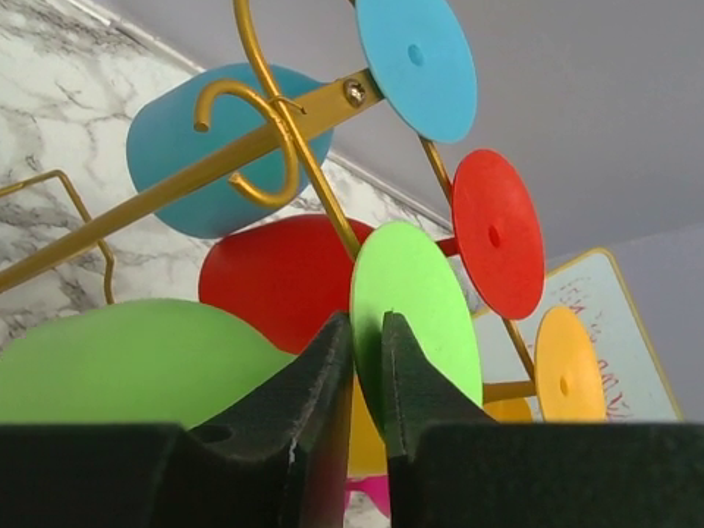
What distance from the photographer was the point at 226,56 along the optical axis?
587 mm

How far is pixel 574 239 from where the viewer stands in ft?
3.31

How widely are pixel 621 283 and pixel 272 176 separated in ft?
2.16

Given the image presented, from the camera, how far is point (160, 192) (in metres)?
0.25

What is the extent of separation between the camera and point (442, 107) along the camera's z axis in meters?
0.23

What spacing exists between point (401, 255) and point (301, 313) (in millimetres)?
127

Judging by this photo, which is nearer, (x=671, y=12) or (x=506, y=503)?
(x=506, y=503)

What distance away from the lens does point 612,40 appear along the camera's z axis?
0.52 metres

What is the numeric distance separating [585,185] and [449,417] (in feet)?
2.66

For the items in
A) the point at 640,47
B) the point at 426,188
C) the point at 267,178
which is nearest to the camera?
the point at 267,178

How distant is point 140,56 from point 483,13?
0.32 meters

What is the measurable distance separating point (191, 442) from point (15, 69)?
19.86 inches

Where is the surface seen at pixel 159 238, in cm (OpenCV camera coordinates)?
(-16.7, -2.3, 51.3)

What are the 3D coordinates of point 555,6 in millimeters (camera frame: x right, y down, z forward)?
(179, -227, 488)

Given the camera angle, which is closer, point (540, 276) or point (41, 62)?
point (540, 276)

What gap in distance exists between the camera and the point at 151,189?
0.833 feet

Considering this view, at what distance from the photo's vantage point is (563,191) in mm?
829

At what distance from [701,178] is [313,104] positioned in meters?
0.79

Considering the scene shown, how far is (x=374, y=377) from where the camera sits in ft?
0.48

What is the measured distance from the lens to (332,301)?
0.29 m

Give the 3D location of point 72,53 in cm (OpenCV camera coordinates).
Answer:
(-23.2, -17.6, 49.0)

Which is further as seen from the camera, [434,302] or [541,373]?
[541,373]

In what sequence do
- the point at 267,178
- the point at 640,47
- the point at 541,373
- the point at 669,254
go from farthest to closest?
the point at 669,254 > the point at 640,47 > the point at 267,178 > the point at 541,373
